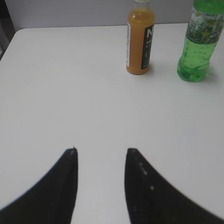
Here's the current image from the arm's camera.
Fingertips to the sprite seen at column 201, row 43, what's the distance (m)? Round it.
Answer: 0.37 meters
Fingertips to the juice bottle seen at column 140, row 38, what's the distance (m)? Round it.
Answer: 0.36 meters
